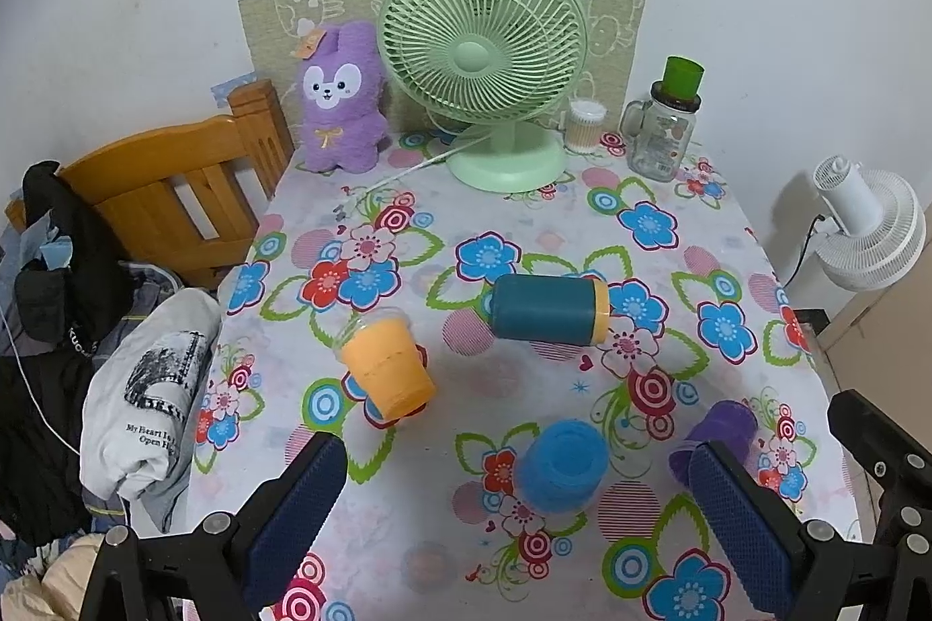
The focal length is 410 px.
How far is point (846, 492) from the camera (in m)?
0.324
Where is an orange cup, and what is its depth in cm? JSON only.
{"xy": [382, 357], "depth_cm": 33.5}
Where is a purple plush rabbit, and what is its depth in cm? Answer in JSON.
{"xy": [341, 80], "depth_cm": 46.1}
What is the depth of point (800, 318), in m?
1.314
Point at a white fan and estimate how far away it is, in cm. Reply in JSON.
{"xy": [867, 263], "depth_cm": 57.9}
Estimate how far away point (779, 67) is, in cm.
52.7
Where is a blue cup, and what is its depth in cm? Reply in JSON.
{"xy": [562, 469], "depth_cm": 27.2}
